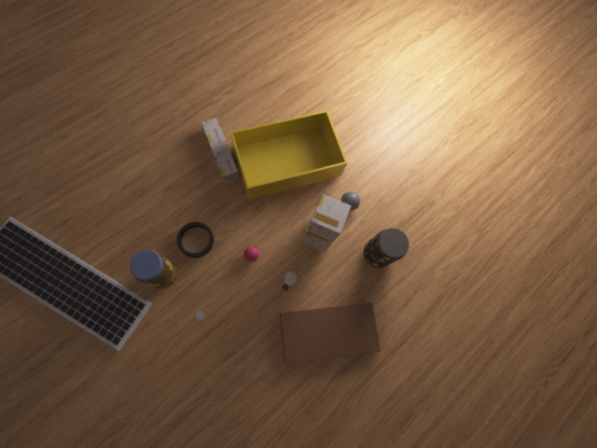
[request] How far off is the jar at pixel (386, 247) from whoever took this picture in centimetres?
[reply] Approximately 88.8 centimetres.
[request] Can you tell how far the box at pixel (328, 332) is from the camera in centimetres?
[reply] Approximately 92.0 centimetres.
[request] distance camera pixel (128, 392)
(Unit: centimetres)
[reply] Approximately 86.1 centimetres.
[request] depth from camera for pixel (565, 382)
(Unit: centimetres)
[reply] Approximately 97.4 centimetres.
